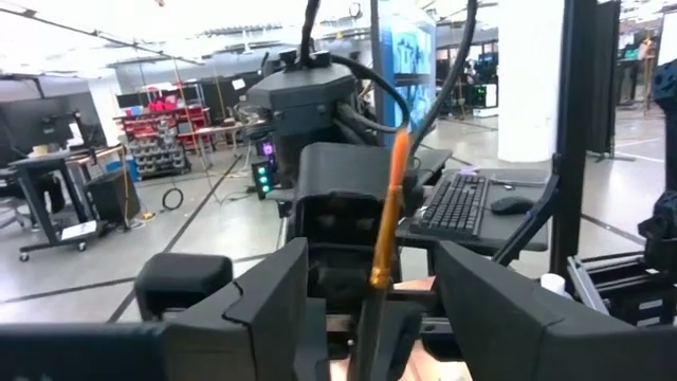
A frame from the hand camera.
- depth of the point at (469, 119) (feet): 18
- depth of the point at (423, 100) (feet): 4
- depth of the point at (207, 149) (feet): 20
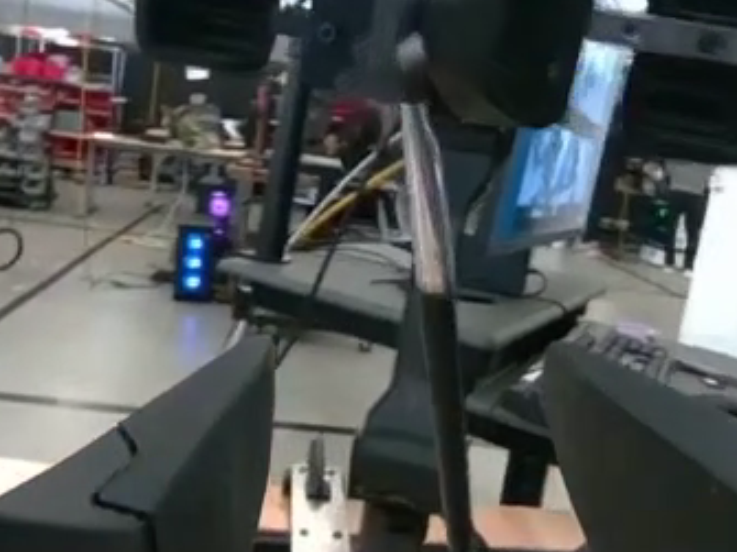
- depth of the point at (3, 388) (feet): 9
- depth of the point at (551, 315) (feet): 4
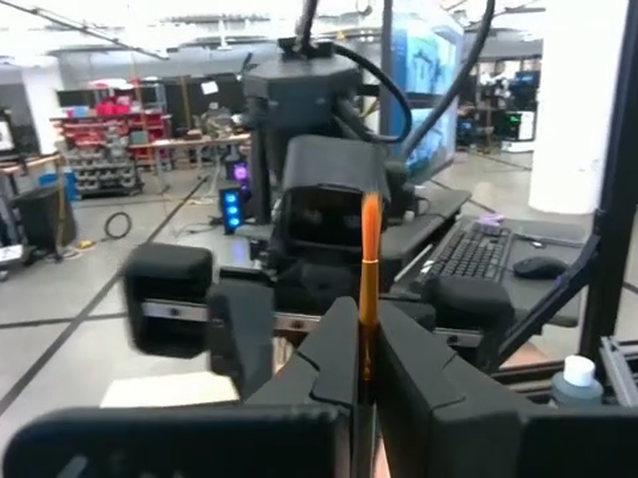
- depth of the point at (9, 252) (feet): 12
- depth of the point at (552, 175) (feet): 13
